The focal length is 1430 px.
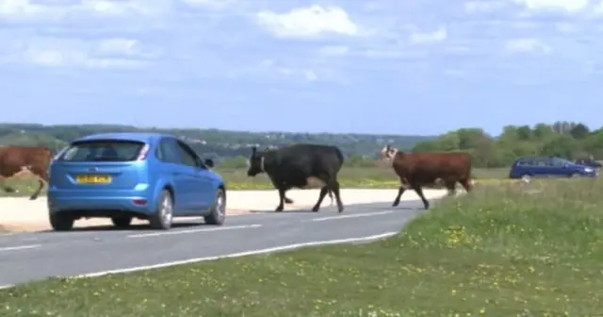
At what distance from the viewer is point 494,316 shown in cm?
1338

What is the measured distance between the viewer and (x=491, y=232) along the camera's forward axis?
76.3 feet

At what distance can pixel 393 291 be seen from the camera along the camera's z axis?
593 inches

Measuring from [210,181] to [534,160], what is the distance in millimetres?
54661

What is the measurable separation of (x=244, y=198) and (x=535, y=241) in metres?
20.4

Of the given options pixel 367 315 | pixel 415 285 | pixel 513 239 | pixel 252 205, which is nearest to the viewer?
pixel 367 315

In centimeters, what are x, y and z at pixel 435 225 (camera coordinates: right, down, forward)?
(221, 109, 2359)

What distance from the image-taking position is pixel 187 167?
82.1 feet

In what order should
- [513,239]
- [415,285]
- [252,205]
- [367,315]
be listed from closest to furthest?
[367,315]
[415,285]
[513,239]
[252,205]

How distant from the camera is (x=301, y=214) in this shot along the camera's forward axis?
105ft

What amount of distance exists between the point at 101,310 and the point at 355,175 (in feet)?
201

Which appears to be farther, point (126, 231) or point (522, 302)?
point (126, 231)

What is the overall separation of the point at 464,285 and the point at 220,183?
10.9 meters

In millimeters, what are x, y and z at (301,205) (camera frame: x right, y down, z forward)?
(-13, 1269, 39000)

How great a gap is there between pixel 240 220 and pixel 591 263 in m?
10.1

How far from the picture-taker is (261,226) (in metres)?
26.2

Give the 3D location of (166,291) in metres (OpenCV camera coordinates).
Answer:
(-1.31, 1.28, 13.86)

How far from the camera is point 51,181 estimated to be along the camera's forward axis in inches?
928

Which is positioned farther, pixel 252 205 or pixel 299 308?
pixel 252 205

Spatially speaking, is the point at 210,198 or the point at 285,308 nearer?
the point at 285,308

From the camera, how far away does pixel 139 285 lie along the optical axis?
14195mm

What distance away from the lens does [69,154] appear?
934 inches

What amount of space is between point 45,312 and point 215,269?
4674 millimetres
